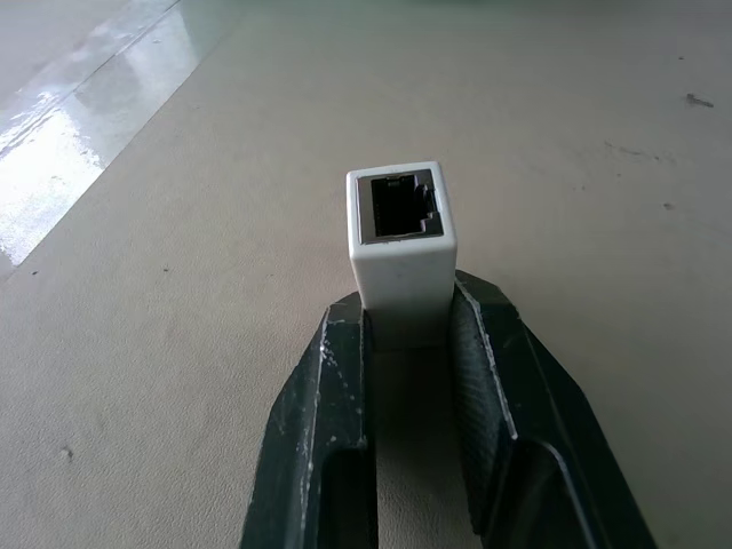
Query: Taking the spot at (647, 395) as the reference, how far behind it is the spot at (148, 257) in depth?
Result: Around 3.1 cm, I think.
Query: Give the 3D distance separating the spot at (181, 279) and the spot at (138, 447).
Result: They're about 4.2 cm apart.
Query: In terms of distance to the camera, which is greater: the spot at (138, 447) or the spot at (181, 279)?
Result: I think the spot at (181, 279).
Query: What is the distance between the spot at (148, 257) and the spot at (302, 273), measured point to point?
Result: ~4.3 cm
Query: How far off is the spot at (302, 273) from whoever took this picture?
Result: The spot at (302, 273) sits about 11.2 cm away.
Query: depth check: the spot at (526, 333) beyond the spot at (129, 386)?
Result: No.
